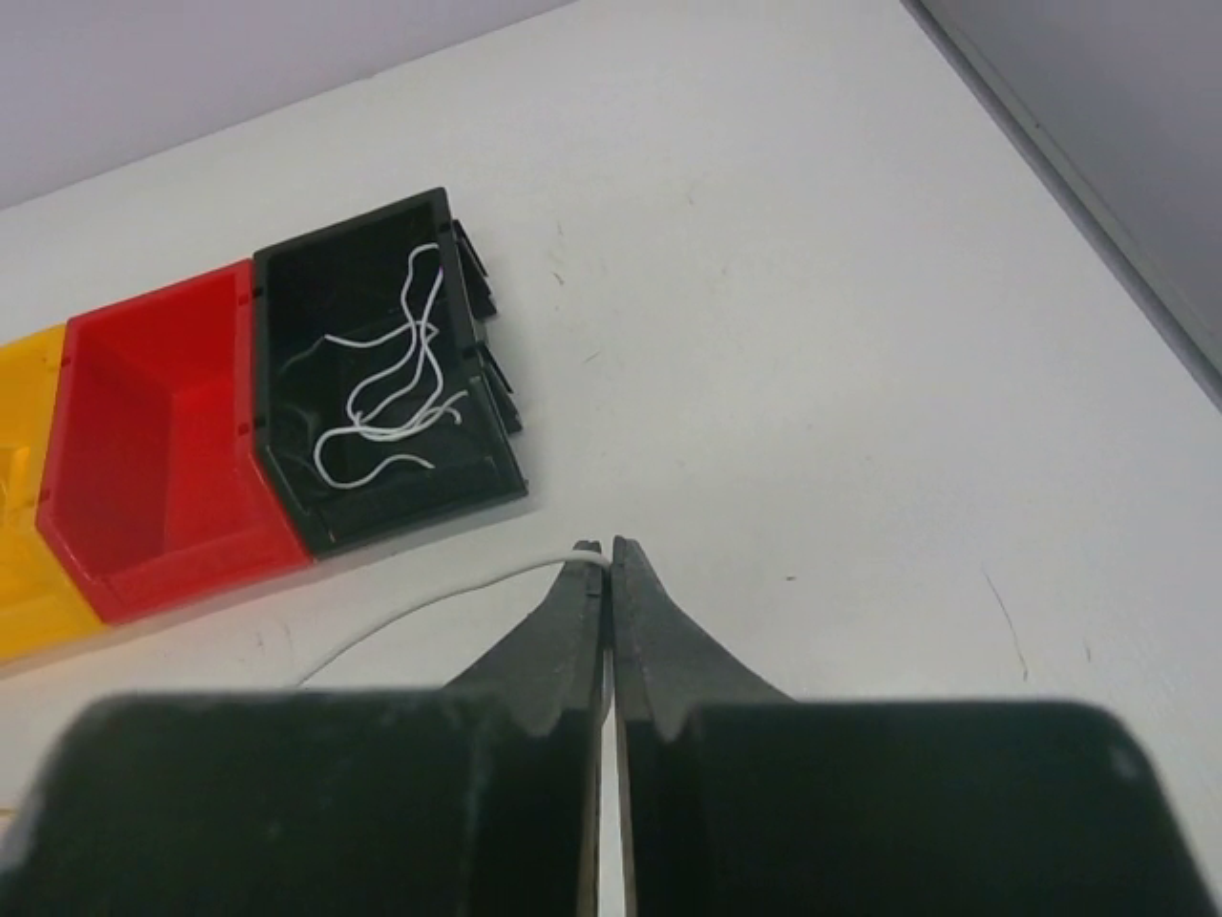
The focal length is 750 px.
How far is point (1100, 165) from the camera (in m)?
0.466
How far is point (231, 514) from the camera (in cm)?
44.5
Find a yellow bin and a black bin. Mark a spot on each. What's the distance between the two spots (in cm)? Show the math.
Yellow bin: pixel (44, 612), depth ≈ 39.2 cm
Black bin: pixel (329, 281), depth ≈ 45.0 cm
Gap in the image plane ≈ 23.0 cm
Depth gap = 45.0 - 39.2 = 5.8 cm
Straight-line distance = sqrt(gap in the image plane^2 + depth gap^2) = sqrt(23.0^2 + 5.8^2) = 23.7 cm
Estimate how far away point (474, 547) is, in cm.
41.2
